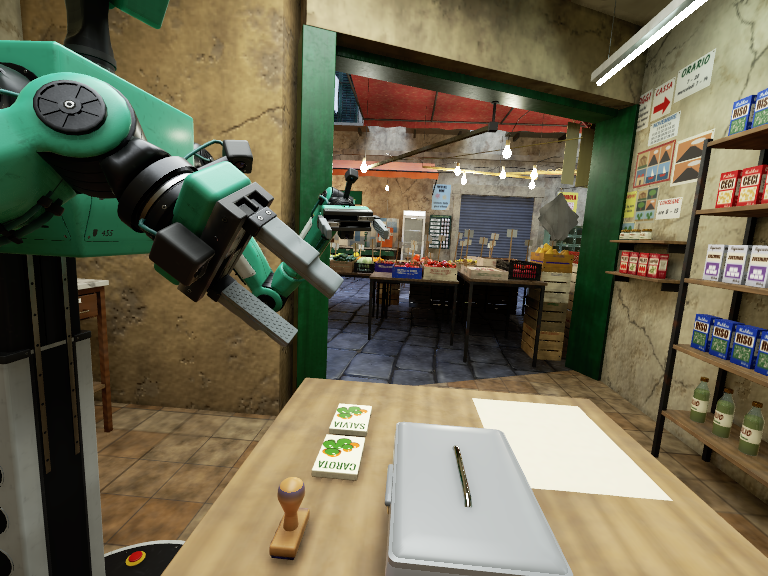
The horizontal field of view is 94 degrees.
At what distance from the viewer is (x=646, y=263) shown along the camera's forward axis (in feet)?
8.530

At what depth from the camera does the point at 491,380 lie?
10.532ft

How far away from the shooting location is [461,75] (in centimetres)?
260.8

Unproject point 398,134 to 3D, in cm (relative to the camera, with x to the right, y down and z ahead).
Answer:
(40.2, -425.7, 995.9)

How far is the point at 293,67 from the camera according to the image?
227.7cm

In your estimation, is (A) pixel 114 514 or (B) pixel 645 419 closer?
(A) pixel 114 514

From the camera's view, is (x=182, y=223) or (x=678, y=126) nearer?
(x=182, y=223)

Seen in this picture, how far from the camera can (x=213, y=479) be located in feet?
5.790

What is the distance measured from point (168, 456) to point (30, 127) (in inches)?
85.40

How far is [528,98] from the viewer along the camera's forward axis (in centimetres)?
283.9

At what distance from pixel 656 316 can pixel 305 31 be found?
3052mm

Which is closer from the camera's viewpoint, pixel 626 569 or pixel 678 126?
pixel 626 569

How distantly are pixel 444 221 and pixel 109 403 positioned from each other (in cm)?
911.2

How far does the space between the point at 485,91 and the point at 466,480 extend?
2.982 m

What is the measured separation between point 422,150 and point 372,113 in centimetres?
335.0

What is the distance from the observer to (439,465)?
1.478 feet

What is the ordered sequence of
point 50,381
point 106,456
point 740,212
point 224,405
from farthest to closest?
point 224,405 → point 106,456 → point 740,212 → point 50,381

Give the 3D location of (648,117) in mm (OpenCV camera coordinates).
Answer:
(2117, -1365, 2875)

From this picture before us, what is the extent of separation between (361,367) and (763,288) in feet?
8.860

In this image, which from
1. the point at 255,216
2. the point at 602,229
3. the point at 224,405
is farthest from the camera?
the point at 602,229

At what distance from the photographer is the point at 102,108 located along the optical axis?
0.824ft

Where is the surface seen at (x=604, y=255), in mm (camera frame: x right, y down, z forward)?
(2002, -295, 3260)

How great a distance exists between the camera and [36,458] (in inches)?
27.76
